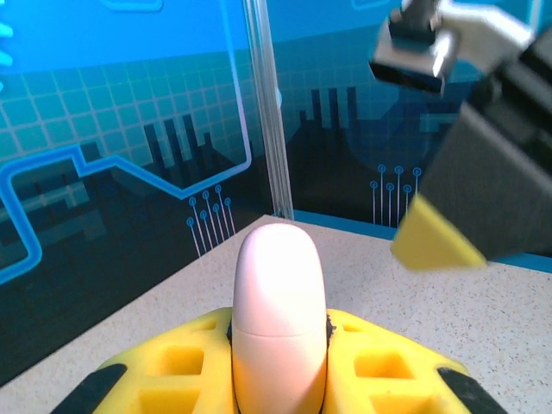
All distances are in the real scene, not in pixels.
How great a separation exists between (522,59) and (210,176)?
2.133 ft

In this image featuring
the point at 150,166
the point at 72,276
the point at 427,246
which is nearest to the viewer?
the point at 427,246

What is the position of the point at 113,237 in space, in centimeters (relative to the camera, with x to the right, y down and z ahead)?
(-28.0, 5.4, 57.6)

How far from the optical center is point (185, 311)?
570mm

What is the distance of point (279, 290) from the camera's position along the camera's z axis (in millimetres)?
69

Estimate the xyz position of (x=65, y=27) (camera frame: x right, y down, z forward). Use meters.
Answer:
(-0.303, -0.259, 0.479)

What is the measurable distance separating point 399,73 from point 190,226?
587 millimetres

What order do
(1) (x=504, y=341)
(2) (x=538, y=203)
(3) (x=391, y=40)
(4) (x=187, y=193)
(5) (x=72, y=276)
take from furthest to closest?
1. (4) (x=187, y=193)
2. (5) (x=72, y=276)
3. (1) (x=504, y=341)
4. (3) (x=391, y=40)
5. (2) (x=538, y=203)

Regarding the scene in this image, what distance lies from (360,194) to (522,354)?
43.5 centimetres

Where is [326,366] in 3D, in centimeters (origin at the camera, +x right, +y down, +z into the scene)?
(1.1, 3.4, 7.1)

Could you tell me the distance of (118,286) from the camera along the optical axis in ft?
1.953

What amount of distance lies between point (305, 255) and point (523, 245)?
0.293 ft

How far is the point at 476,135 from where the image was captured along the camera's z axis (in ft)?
0.391

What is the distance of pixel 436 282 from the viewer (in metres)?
0.552

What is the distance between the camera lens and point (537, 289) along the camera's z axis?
1.654 ft

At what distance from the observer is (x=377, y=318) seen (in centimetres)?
49.6

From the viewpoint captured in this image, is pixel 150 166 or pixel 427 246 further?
pixel 150 166

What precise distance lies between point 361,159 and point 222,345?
70.5 centimetres

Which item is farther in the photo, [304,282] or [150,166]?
[150,166]

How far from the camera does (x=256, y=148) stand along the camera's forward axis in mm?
828

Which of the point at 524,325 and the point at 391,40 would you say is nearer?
the point at 391,40

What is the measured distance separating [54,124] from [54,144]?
0.029m

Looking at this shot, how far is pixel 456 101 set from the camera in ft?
1.901
